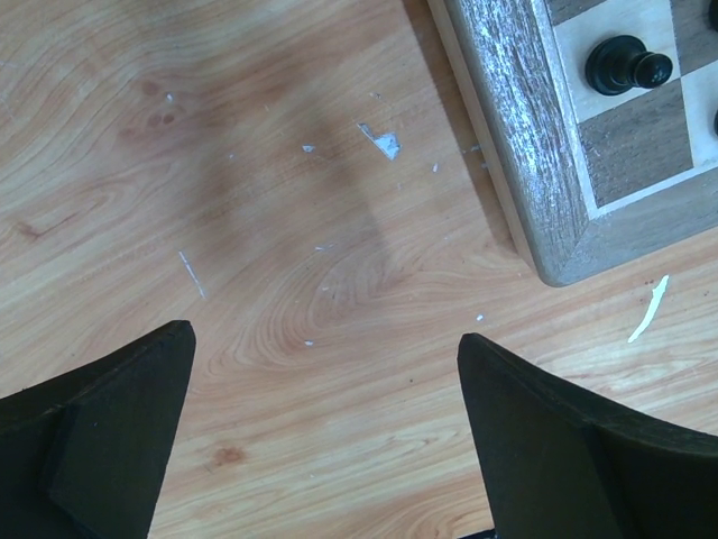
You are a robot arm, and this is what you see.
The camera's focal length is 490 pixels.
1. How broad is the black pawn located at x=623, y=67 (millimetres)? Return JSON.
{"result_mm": 21}
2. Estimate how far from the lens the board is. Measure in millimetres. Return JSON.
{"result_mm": 153}
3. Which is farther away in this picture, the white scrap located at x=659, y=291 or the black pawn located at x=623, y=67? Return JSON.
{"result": "white scrap"}
